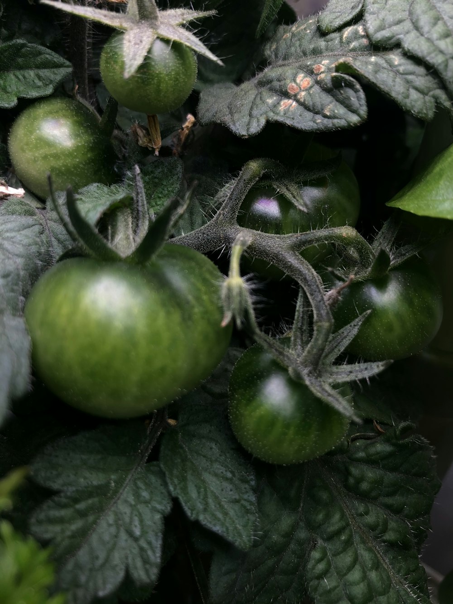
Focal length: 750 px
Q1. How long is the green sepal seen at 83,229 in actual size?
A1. It's about 21 millimetres long.

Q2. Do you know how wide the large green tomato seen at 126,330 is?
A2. The large green tomato seen at 126,330: about 39 millimetres.

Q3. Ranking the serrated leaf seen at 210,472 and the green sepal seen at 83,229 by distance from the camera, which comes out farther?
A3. The serrated leaf is deeper.

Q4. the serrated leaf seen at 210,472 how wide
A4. I'd estimate 19 millimetres.

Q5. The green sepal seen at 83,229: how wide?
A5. Around 5 millimetres across.

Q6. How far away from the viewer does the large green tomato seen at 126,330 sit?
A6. Roughly 148 millimetres.

